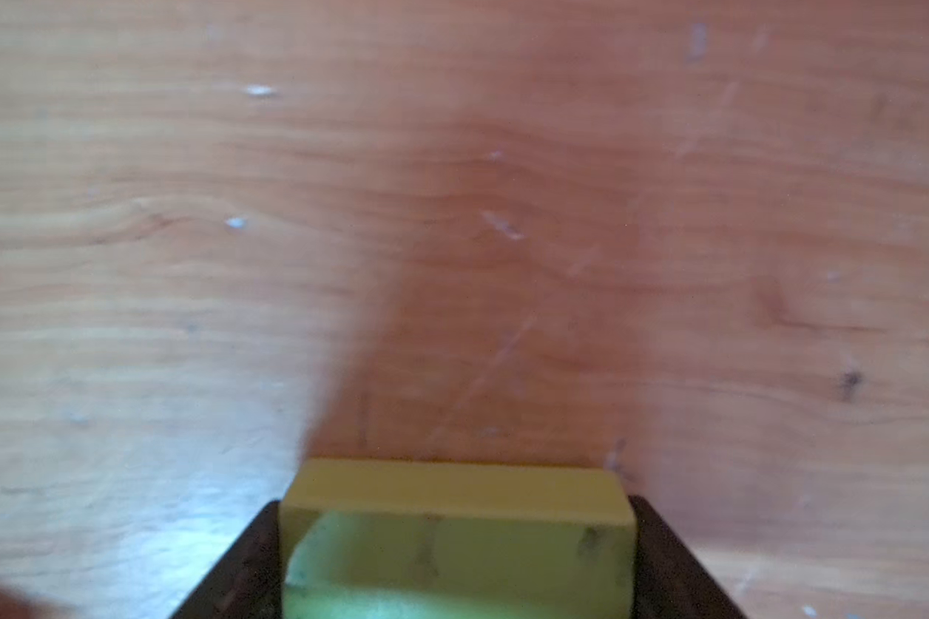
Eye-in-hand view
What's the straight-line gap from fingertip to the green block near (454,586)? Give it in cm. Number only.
1.4
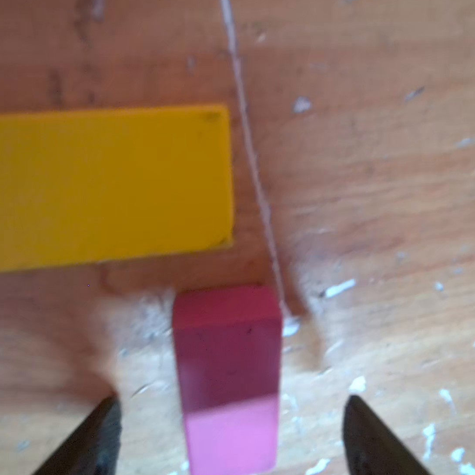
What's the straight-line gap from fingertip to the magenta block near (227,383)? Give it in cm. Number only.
2.4
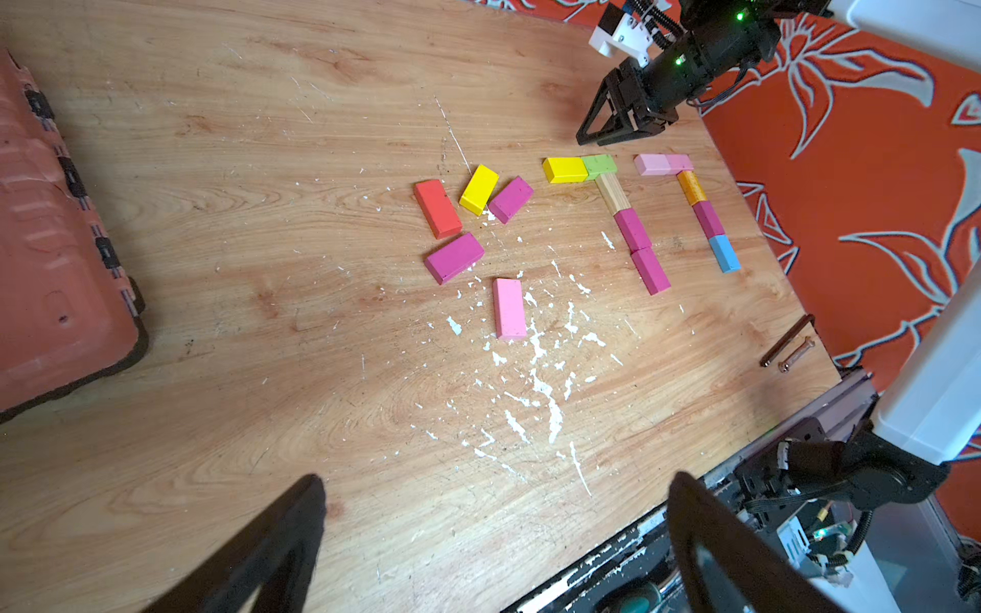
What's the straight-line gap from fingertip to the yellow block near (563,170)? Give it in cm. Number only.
43.5
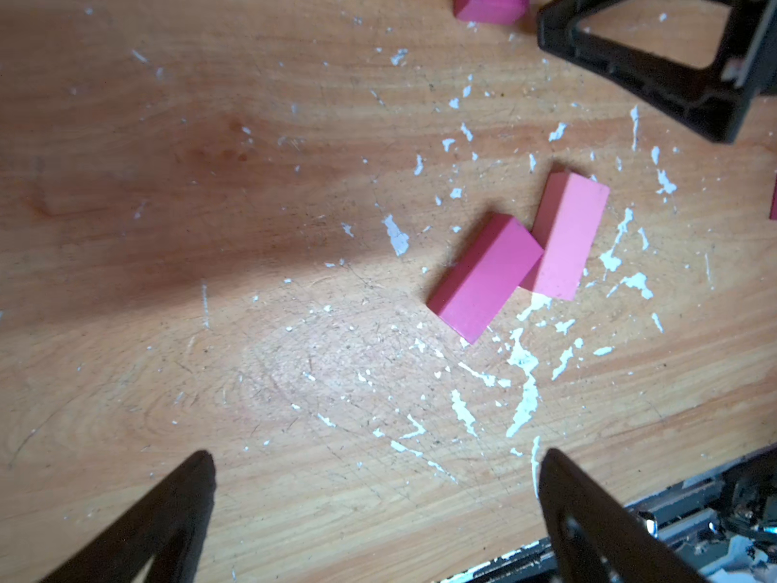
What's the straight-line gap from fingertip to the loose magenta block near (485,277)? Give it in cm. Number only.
10.2
